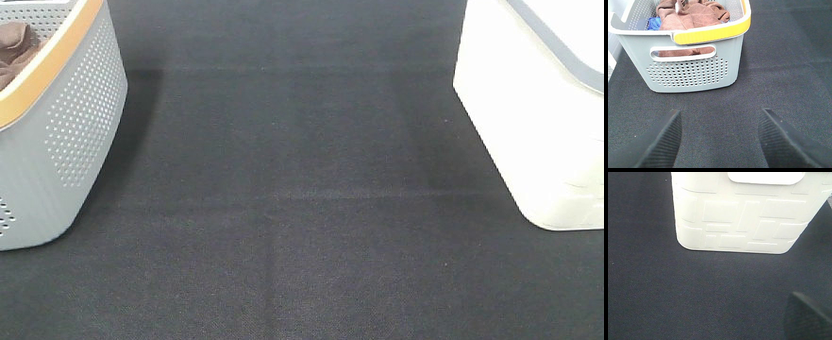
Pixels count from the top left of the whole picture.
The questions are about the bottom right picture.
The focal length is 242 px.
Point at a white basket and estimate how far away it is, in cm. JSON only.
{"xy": [751, 210], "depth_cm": 33.8}
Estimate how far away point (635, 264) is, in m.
0.39
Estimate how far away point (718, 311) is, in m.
0.35
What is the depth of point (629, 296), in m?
0.36
